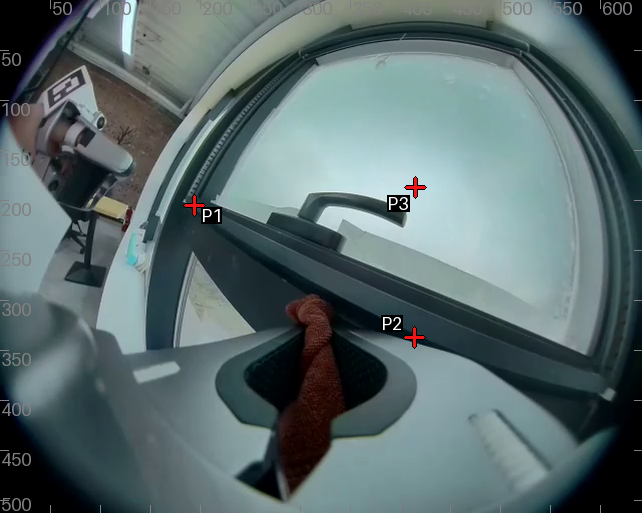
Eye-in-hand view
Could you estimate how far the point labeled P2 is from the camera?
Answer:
roughly 71 mm
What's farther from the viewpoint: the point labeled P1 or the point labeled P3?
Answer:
the point labeled P1
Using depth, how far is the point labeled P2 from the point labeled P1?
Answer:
roughly 431 mm
